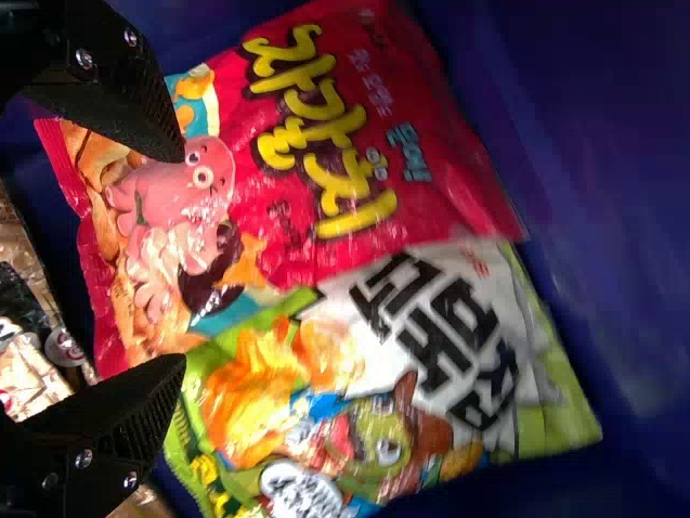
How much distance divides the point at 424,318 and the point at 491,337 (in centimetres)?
3.9

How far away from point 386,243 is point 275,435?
4.42 inches

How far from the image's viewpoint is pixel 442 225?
216mm

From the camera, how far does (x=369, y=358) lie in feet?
0.70

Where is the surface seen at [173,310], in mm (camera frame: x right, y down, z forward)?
(-87, 26, 217)

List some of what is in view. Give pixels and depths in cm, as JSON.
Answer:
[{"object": "red snack bag", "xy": [312, 162], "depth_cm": 20.6}]

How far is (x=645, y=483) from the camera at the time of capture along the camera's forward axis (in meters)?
0.20

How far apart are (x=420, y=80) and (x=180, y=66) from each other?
14.2 cm

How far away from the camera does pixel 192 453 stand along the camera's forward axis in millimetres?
232

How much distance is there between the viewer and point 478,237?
22.2cm

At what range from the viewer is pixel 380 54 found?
0.733 ft

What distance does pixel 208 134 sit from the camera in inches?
8.42

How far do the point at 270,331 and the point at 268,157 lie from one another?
90 mm

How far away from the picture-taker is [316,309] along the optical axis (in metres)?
0.22

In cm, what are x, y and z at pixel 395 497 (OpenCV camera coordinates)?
(2.7, 12.5, 22.1)
